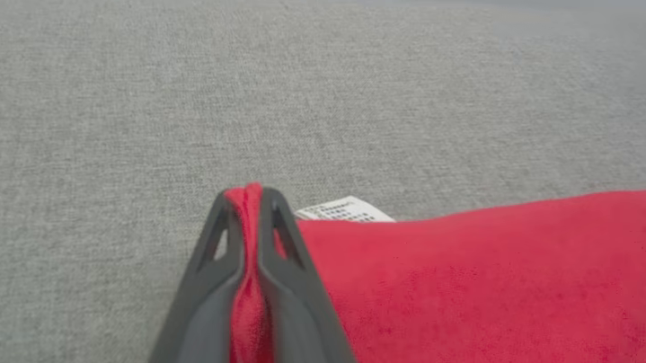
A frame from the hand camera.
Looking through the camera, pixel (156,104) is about 17.2 centimetres away.
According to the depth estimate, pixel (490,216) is 16.9 centimetres from the camera.
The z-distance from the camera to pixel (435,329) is 13.7 centimetres.
